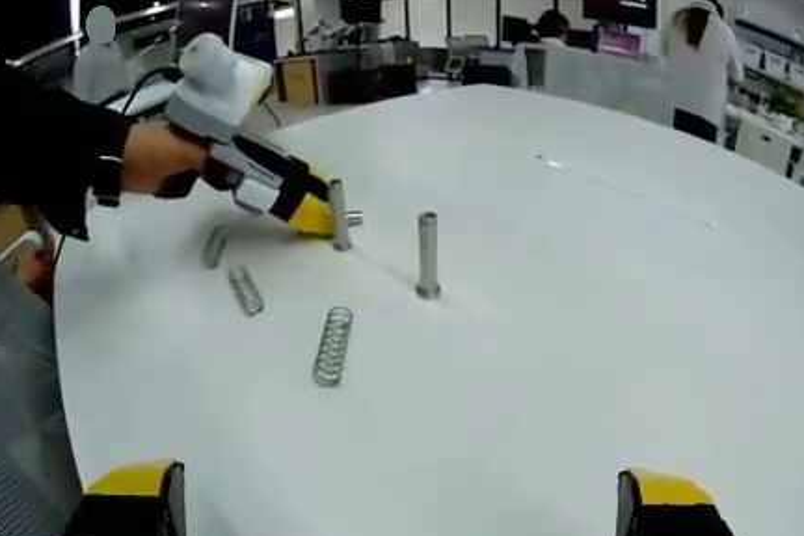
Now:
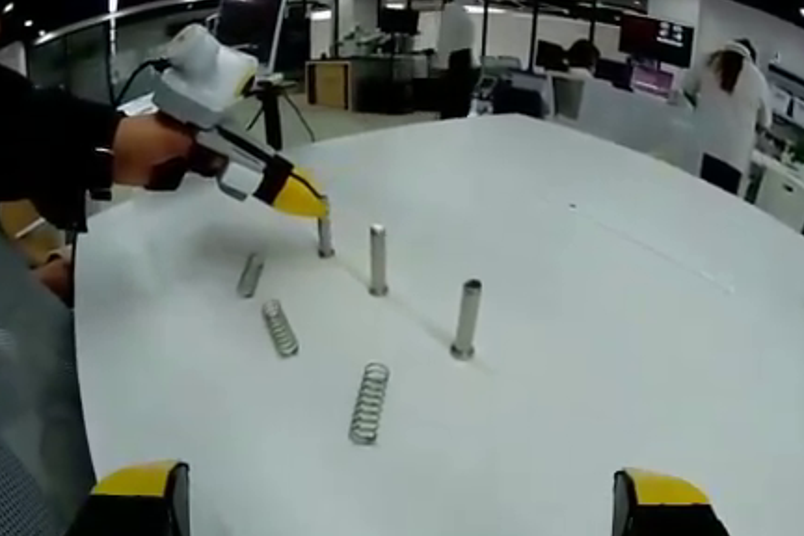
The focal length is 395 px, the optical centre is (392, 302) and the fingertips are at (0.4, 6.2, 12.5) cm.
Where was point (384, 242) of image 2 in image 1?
[342, 193]
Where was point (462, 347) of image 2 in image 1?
[427, 286]
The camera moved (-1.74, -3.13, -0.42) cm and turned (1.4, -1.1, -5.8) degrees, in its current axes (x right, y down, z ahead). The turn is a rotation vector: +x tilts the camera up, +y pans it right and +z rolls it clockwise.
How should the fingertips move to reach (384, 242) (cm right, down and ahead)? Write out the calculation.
Match in image 1: (342, 193)
Lens distortion: small
Corrected for the turn = (342, 193) rotated by (-1.4, 1.1, 5.8) degrees = (361, 199)
Disparity in y = 199 − 242 = -43 px
Pixels from centre = 199 − 302 = -103 px
Depth = (focal length × move down − pixels from centre × move ahead) ÷ disparity = (395 × (-3.13) − (-103) × (-0.42)) ÷ (-43) = (-1236.35 − 43.26) ÷ (-43) = -1279.61 ÷ (-43) = 29.8 cm
Right of the camera = (x − centre x) × depth ÷ focal length = (384 − 392) × 29.8 ÷ 395 = -0.6 cm
Down from the camera = (y − centre y) × depth ÷ focal length = (242 − 302) × 29.8 ÷ 395 = -4.5 cm
From the fingertips = (right, down, depth) − fingertips = (-0.6, -4.5, 29.8) − (0.4, 6.2, 12.5) = (-1.0, -10.7, 17.3) cm
Between the fingers? no
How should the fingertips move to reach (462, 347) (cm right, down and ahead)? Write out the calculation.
Match in image 1: (427, 286)
Lens distortion: small
Corrected for the turn = (427, 286) rotated by (-1.4, 1.1, 5.8) degrees = (436, 300)
Disparity in y = 300 − 347 = -47 px
Pixels from centre = 300 − 302 = -2 px
Depth = (focal length × move down − pixels from centre × move ahead) ÷ disparity = (395 × (-3.13) − (-2) × (-0.42)) ÷ (-47) = (-1236.35 − 0.84) ÷ (-47) = -1237.19 ÷ (-47) = 26.3 cm
Right of the camera = (x − centre x) × depth ÷ focal length = (462 − 392) × 26.3 ÷ 395 = 4.7 cm
Down from the camera = (y − centre y) × depth ÷ focal length = (347 − 302) × 26.3 ÷ 395 = 3.0 cm
From the fingertips = (right, down, depth) − fingertips = (4.7, 3.0, 26.3) − (0.4, 6.2, 12.5) = (4.3, -3.2, 13.8) cm
Between the fingers? no
